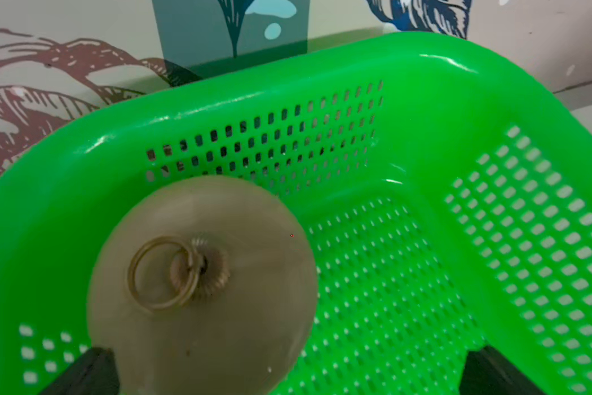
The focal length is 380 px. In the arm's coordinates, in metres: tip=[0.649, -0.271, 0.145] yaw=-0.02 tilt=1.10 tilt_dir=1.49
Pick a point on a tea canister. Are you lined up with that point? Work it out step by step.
Tea canister: pixel (200, 295)
Where the gripper would land, going straight down: (279, 378)
Error right in the picture ≈ -0.027 m
Error up in the picture ≈ 0.021 m
Picture right, in the arm's axes = (cos(yaw), sin(yaw)) = (cos(-0.02), sin(-0.02)) = (1.000, -0.020)
Picture up, in the arm's axes = (-sin(yaw), cos(yaw)) = (0.020, 1.000)
Move = error right × picture right + error up × picture up = -0.027 × (1.000, -0.020) + 0.021 × (0.020, 1.000) = (-0.027, 0.022) m
Goal = tip + move = (0.649, -0.271) + (-0.027, 0.022) = (0.622, -0.249) m
Length of the move = √((-0.027)² + 0.022²) = 0.035 m
Lined up (within 0.02 m)? 0.035 ≥ 0.02, so no
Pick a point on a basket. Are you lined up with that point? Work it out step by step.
Basket: pixel (519, 97)
Where the gripper would land, going straight down: (279, 378)
Error right in the picture ≈ 0.122 m
Error up in the picture ≈ 0.119 m
Picture right, in the arm's axes = (cos(yaw), sin(yaw)) = (cos(-0.02), sin(-0.02)) = (1.000, -0.020)
Picture up, in the arm's axes = (-sin(yaw), cos(yaw)) = (0.020, 1.000)
Move = error right × picture right + error up × picture up = 0.122 × (1.000, -0.020) + 0.119 × (0.020, 1.000) = (0.124, 0.117) m
Goal = tip + move = (0.649, -0.271) + (0.124, 0.117) = (0.773, -0.154) m
Length of the move = √(0.124² + 0.117²) = 0.170 m
Lined up (within 0.02 m)? 0.170 ≥ 0.02, so no
